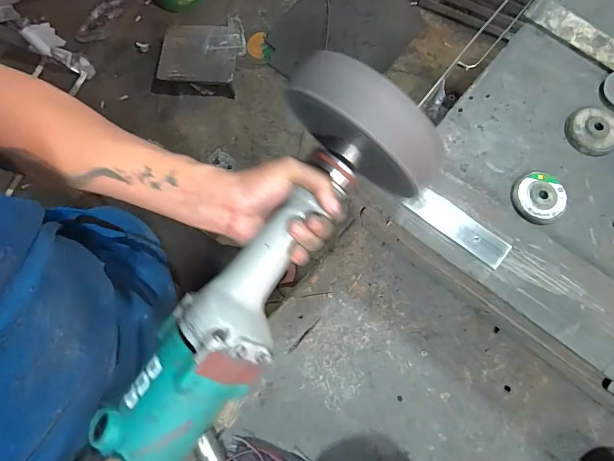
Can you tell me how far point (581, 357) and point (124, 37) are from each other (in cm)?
220.8

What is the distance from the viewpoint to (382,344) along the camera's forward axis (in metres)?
0.55

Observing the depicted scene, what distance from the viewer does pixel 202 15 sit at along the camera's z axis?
189.4cm

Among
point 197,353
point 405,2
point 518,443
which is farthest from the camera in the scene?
point 405,2

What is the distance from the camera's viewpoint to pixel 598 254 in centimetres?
54.8

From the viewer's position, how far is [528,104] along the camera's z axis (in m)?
0.63

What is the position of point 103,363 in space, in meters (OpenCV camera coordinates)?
(-0.203, 0.133, 0.388)

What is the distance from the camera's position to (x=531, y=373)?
1.711 ft

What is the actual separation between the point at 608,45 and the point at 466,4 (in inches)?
47.40

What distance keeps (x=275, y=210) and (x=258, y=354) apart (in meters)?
0.14

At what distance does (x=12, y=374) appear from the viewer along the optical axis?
248 millimetres

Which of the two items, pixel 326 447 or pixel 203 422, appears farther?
pixel 326 447

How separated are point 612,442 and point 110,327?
2.161ft

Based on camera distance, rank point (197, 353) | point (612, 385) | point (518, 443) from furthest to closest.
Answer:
1. point (518, 443)
2. point (612, 385)
3. point (197, 353)

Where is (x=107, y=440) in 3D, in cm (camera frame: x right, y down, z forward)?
(-16.9, 17.9, 33.0)

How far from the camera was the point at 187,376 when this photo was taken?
32.0cm

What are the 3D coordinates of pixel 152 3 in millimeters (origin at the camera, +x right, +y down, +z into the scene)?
(-768, -1128, 1907)

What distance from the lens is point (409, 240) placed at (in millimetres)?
451

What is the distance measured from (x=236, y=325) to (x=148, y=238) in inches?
12.25

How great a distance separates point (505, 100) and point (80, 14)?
2099mm

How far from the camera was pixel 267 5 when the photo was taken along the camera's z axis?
1.87 meters

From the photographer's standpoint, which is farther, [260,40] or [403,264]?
[260,40]

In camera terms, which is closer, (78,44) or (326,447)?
(326,447)
